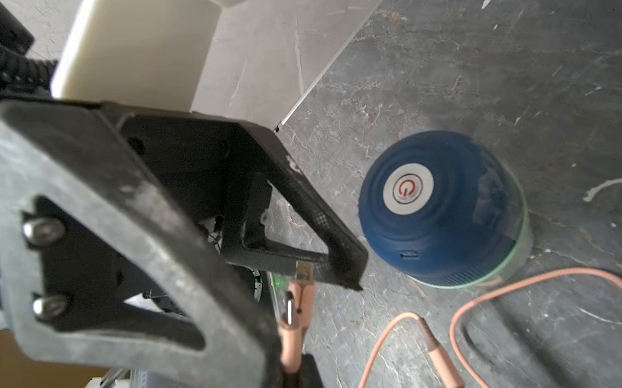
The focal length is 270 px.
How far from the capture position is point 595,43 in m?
0.221

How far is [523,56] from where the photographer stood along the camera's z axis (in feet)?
0.829

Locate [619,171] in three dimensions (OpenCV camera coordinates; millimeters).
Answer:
(198, -13, 189)

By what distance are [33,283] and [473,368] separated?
25.7 cm

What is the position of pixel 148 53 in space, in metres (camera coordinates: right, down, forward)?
(-0.055, -0.044, 0.092)

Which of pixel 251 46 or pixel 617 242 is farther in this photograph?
pixel 251 46

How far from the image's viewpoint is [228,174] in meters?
0.125

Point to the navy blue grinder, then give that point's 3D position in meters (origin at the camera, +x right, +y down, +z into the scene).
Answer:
(438, 210), at (0.065, 0.009, 0.145)

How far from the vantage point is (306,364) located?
8.3 cm

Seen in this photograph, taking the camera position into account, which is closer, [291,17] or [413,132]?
[413,132]

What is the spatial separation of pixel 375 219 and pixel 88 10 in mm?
152

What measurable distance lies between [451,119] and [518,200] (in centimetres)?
14.4

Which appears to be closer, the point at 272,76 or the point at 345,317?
the point at 345,317

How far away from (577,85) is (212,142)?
26.7 cm

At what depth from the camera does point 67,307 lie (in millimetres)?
67

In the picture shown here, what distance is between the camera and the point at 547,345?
0.183 metres

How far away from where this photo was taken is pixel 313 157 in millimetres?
411

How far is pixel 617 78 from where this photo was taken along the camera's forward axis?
206mm

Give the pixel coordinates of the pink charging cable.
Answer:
(295, 324)
